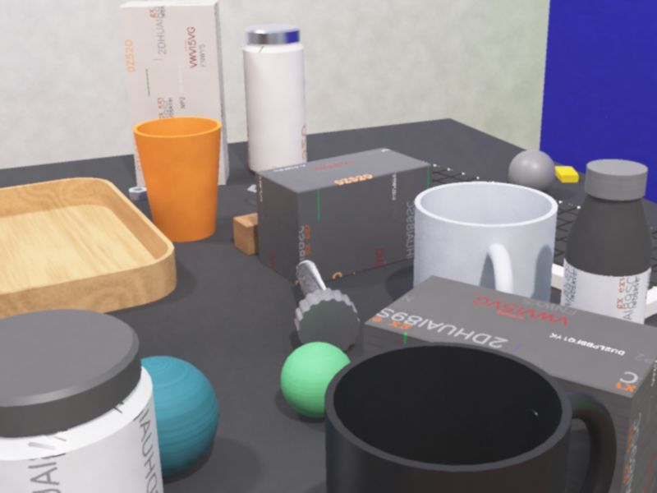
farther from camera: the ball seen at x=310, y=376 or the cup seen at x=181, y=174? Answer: the cup
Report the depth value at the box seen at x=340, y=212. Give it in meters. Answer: roughly 0.630 meters
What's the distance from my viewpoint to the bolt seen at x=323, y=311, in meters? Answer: roughly 0.524 meters
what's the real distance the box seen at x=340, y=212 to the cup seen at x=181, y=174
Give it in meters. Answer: roughly 0.146 meters
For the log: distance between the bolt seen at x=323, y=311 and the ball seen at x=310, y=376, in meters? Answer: roughly 0.079 meters
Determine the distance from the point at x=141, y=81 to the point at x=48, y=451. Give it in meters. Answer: roughly 0.596 meters
